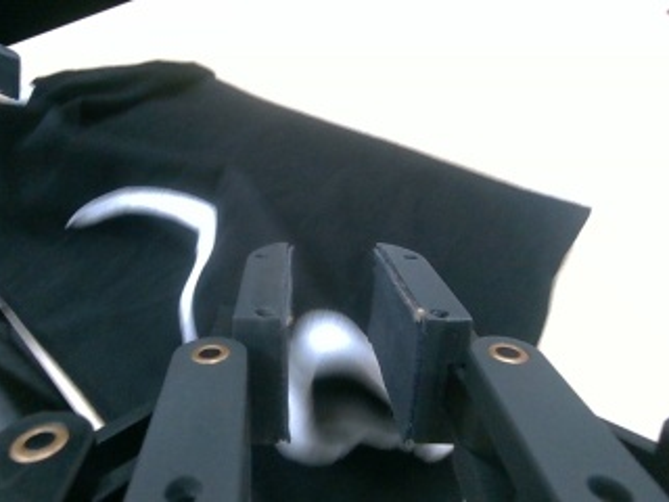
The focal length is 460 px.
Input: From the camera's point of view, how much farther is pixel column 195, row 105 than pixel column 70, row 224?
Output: Roughly 8.4 centimeters farther from the camera.
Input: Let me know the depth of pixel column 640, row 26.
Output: It's roughly 39.4 centimeters from the lens.
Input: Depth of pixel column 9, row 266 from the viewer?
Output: Depth: 22.1 centimeters.
